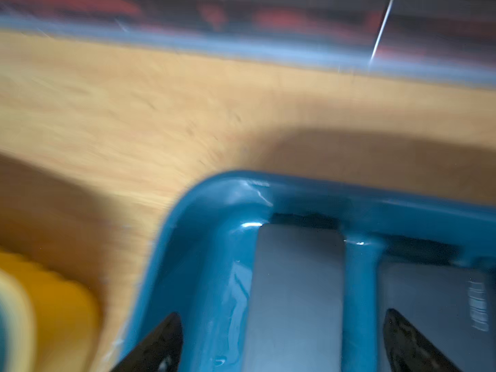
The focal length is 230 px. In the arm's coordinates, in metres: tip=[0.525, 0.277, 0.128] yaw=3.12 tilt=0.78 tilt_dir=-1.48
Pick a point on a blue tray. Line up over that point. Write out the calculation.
Blue tray: at (407, 208)
Where the gripper would land: (294, 303)
Offset right in the picture ≈ 0.069 m
Offset up in the picture ≈ 0.053 m
Picture right, in the arm's axes = (cos(yaw), sin(yaw)) = (cos(3.12), sin(3.12)) = (-1.000, 0.022)
Picture up, in the arm's axes = (-sin(yaw), cos(yaw)) = (-0.022, -1.000)
Move = offset right * picture right + offset up * picture up = 0.069 * (-1.000, 0.022) + 0.053 * (-0.022, -1.000) = (-0.070, -0.051) m
Target = tip + move = (0.525, 0.277) + (-0.070, -0.051) = (0.455, 0.226) m
Distance to move = sqrt((-0.070)^2 + (-0.051)^2) = 0.087 m
Lined up already (within 0.02 m)? 0.087 >= 0.02, so no
